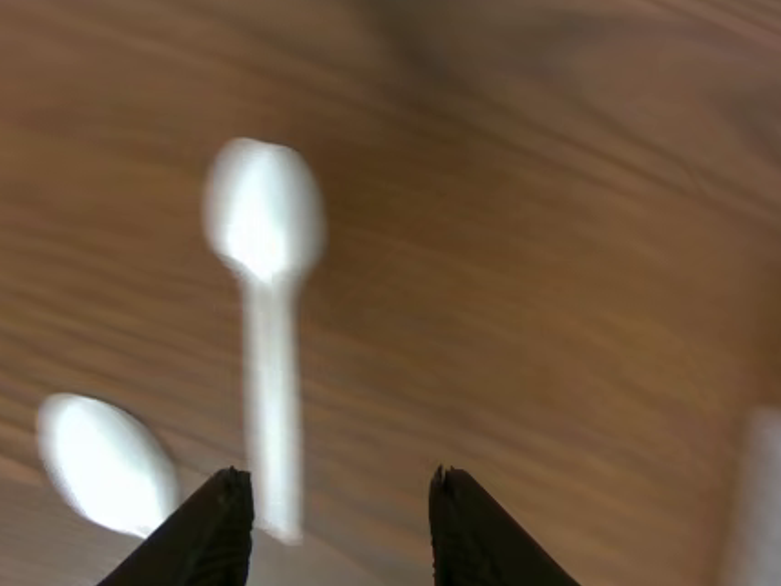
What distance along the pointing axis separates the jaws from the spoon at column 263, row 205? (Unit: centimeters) 18.4 centimeters
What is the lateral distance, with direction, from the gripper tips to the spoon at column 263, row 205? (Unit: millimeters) Left by 31 millimeters
